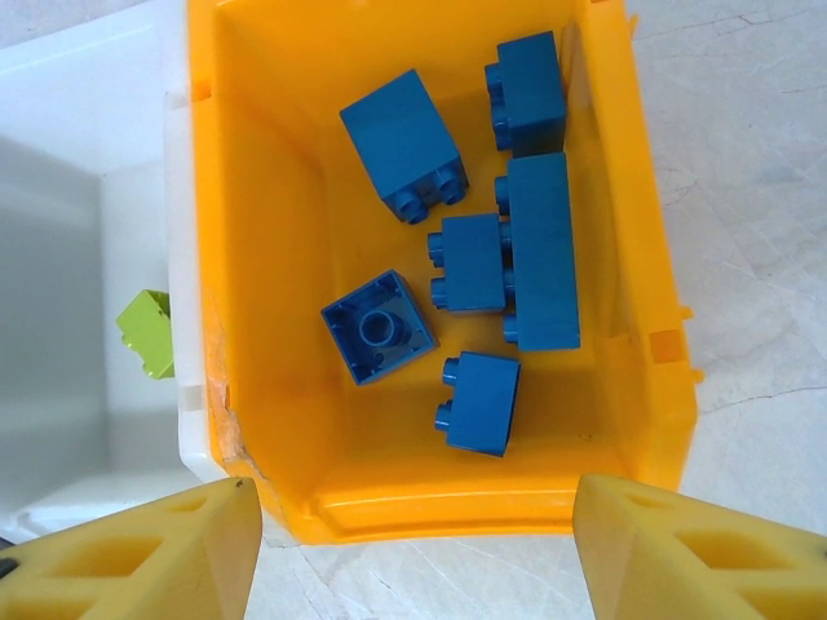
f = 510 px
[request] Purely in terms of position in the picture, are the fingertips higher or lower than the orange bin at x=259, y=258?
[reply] The fingertips are lower in the picture.
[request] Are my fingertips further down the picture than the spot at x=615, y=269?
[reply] Yes.
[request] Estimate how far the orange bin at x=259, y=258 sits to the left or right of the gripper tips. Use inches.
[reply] Close to 1.9in to the left.
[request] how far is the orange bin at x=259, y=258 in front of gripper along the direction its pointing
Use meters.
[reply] Still 0.081m.
